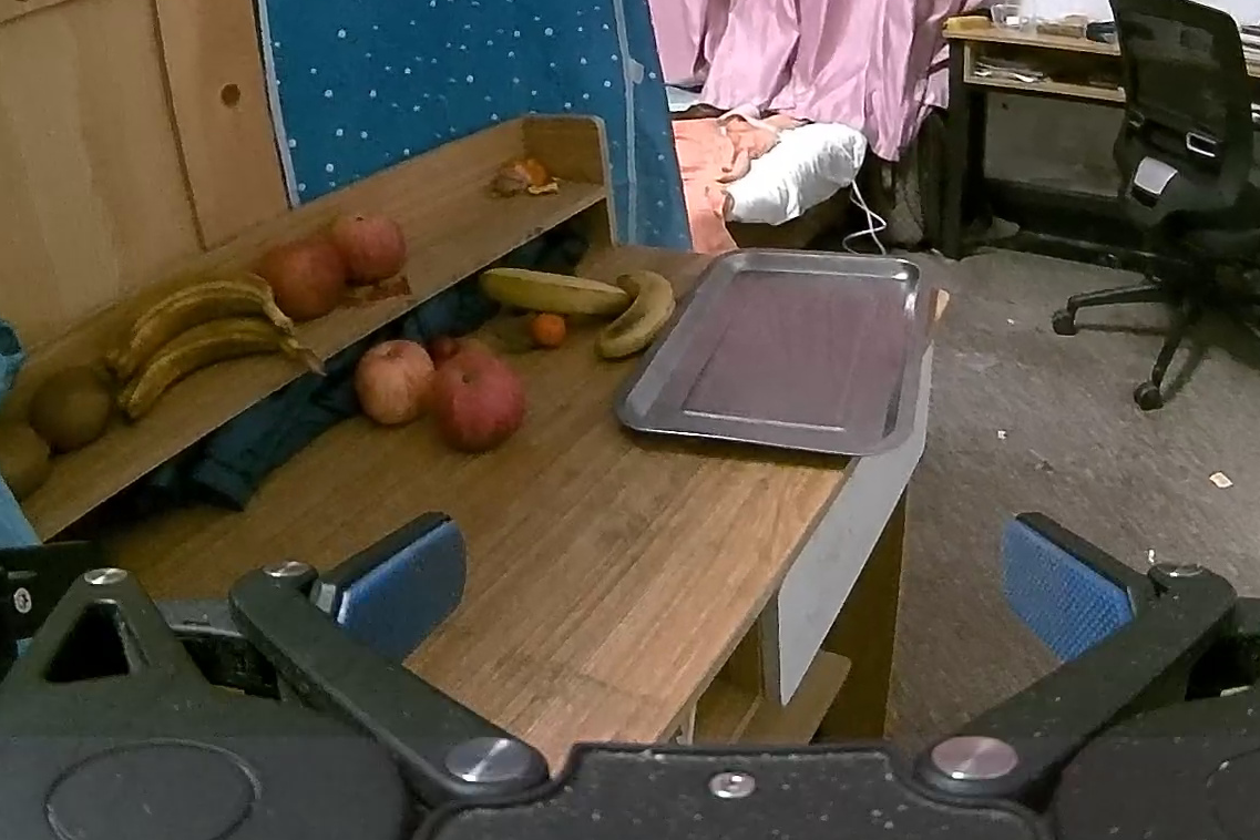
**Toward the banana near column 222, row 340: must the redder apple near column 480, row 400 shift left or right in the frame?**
left

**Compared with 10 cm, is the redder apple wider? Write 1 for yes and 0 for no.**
0

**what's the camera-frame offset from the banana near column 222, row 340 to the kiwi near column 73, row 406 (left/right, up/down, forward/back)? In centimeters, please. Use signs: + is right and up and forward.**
(-6.6, -4.2, -10.4)

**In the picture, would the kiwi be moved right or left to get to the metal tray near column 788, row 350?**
right

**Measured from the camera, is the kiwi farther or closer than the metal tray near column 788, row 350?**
closer

